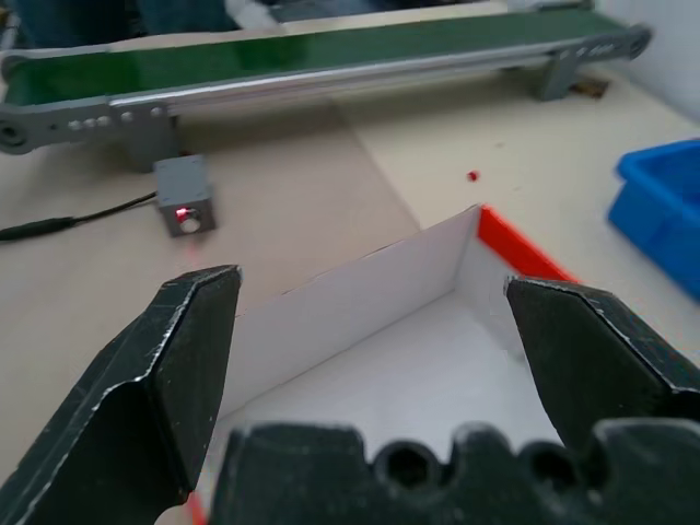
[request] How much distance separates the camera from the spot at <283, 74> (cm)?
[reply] About 39.2 centimetres.
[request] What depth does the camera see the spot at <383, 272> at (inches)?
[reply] The depth is 9.6 inches.
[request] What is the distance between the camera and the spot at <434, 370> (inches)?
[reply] I'd say 10.8 inches.
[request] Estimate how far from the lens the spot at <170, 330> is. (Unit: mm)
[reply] Estimated at 65 millimetres.
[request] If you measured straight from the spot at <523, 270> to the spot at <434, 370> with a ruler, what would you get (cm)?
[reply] Roughly 8.2 centimetres in a straight line.
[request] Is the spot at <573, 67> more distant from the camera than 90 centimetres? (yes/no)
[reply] no
